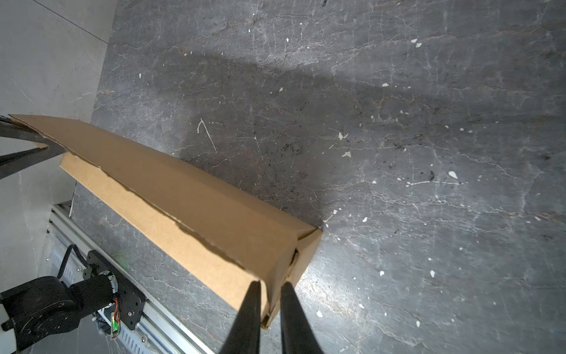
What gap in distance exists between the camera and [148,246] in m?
0.40

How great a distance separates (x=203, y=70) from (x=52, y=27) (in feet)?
1.33

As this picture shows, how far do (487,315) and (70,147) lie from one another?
0.44 meters

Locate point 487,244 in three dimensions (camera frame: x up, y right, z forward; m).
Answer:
(-0.065, 0.225, 0.206)

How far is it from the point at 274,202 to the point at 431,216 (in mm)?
192

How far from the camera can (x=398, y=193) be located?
237mm

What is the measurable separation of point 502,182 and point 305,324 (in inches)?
10.47

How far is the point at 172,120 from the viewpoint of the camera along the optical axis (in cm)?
38.5

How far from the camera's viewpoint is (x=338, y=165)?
0.27 m

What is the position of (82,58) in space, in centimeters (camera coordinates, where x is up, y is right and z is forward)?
(28.7, -48.0, 50.8)

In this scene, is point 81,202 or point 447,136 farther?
point 81,202

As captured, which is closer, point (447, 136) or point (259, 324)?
point (259, 324)

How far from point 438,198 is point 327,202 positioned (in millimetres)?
121

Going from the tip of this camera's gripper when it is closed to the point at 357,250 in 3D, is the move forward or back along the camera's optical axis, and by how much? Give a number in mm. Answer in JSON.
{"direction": "forward", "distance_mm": 158}

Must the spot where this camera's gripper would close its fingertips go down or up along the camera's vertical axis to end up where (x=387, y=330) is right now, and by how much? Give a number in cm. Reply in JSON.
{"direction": "down", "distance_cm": 12.0}

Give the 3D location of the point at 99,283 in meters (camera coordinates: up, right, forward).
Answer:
(-0.196, -0.339, 0.393)

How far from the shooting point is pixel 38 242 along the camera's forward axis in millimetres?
550

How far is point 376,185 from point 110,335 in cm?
60.0

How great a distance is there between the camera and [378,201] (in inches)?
9.65

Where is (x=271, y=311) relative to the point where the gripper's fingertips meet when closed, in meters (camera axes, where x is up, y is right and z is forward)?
(-0.012, 0.001, 0.006)

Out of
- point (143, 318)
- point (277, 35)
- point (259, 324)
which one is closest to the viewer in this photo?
point (259, 324)

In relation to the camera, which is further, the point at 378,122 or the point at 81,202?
the point at 81,202

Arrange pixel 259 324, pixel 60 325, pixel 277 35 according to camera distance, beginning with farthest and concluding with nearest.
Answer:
1. pixel 60 325
2. pixel 277 35
3. pixel 259 324

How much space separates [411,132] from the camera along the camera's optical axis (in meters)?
0.23

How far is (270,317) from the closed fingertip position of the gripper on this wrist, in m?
0.02

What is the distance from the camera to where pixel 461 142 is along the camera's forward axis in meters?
0.22

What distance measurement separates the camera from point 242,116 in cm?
32.5
